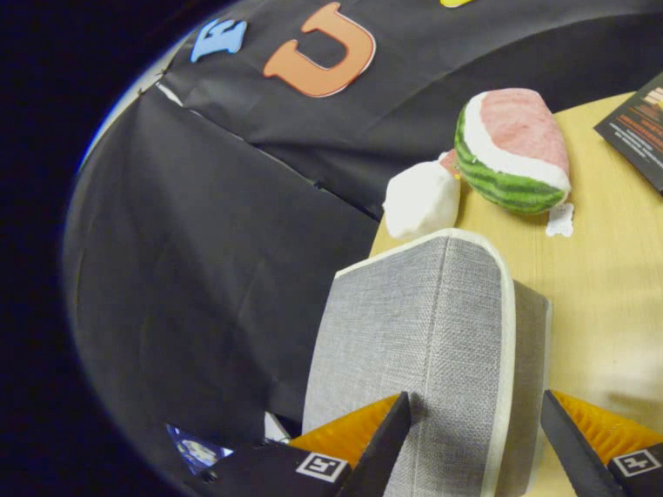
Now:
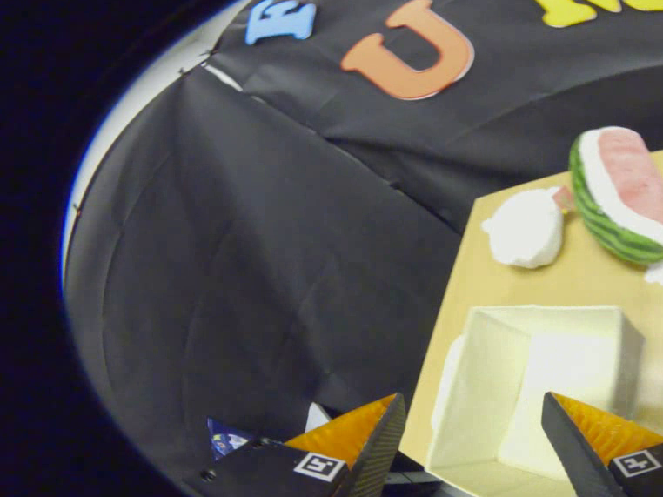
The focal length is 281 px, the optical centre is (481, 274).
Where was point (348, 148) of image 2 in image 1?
[272, 151]
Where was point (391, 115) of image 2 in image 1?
[307, 113]
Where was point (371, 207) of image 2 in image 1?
[297, 207]
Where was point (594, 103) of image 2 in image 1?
[498, 73]
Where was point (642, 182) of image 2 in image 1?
[522, 124]
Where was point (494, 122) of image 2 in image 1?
[399, 106]
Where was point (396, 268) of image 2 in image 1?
[325, 267]
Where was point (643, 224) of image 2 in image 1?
[522, 164]
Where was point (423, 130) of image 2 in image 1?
[336, 124]
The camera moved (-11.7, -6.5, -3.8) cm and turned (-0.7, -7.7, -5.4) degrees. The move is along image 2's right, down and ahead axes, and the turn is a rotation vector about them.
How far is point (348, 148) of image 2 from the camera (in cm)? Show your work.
Match in image 1: (272, 151)
Lens distortion: too large to triangulate
Estimated depth ~ 79.7 cm
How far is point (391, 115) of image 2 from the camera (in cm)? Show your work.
Match in image 1: (307, 113)
Lens distortion: too large to triangulate
Estimated depth ~ 65.1 cm
